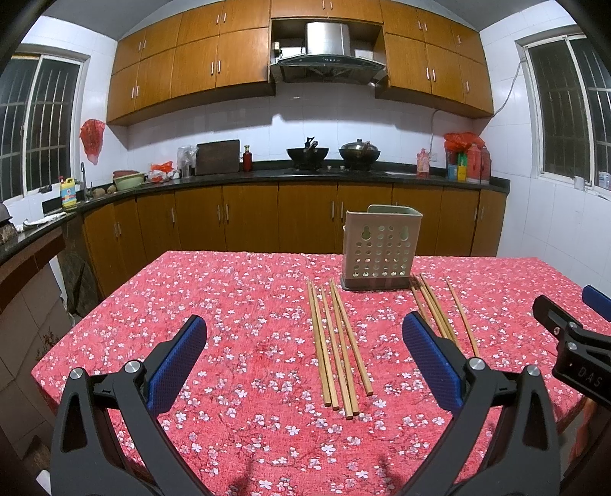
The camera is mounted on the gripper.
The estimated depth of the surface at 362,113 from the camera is 1.8 meters.
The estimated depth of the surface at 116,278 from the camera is 1.3 meters.
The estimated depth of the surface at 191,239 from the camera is 1.6 meters.
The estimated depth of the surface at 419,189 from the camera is 1.5 meters.
